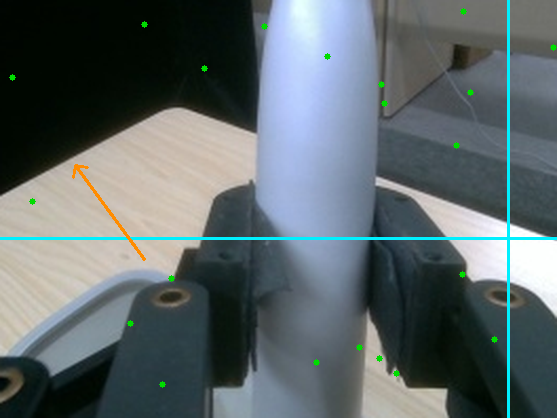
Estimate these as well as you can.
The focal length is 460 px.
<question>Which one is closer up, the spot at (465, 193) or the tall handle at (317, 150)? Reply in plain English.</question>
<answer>That's the tall handle at (317, 150).</answer>
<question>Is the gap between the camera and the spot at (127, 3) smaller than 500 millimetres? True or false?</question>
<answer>False.</answer>
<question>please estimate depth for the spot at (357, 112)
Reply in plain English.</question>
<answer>Approximately 85 millimetres.</answer>
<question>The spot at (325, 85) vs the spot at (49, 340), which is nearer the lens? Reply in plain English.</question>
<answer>The closer one is the spot at (325, 85).</answer>
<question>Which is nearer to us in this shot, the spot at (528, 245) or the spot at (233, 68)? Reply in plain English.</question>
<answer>the spot at (528, 245)</answer>
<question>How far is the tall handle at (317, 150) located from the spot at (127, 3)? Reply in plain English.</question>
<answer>About 962 millimetres apart.</answer>
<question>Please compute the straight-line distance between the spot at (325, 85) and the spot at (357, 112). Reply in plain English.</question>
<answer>Estimated: 8 millimetres.</answer>
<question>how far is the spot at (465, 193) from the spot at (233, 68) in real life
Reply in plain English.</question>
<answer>approx 819 millimetres</answer>
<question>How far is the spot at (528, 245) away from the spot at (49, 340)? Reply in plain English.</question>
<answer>Looks like 326 millimetres.</answer>
